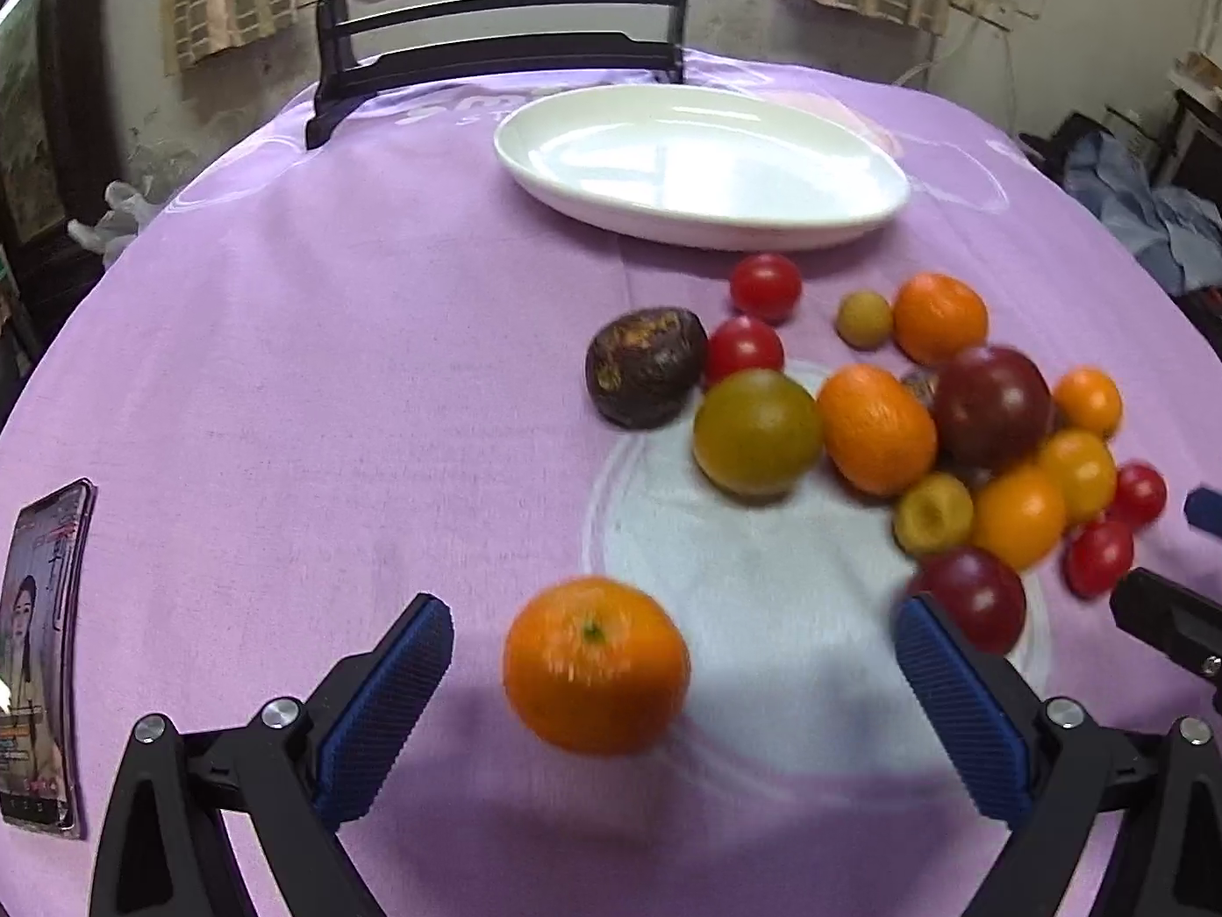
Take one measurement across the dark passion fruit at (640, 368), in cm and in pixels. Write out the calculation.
Physical size ≈ 4.0 cm
Opposite edges: (584, 368), (703, 368)
Size in pixels = 703 - 584 = 119 px
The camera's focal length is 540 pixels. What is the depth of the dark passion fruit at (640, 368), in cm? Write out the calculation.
Depth = focal length × physical size / size in pixels = 540 × 4.0 / 119 = 18.2 cm
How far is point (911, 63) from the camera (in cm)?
90.2
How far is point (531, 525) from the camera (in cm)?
15.9
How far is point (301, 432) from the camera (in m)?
0.169
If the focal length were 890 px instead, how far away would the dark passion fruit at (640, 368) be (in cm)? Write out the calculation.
Depth = focal length × physical size / size in pixels = 890 × 4.0 / 119 = 29.9 cm
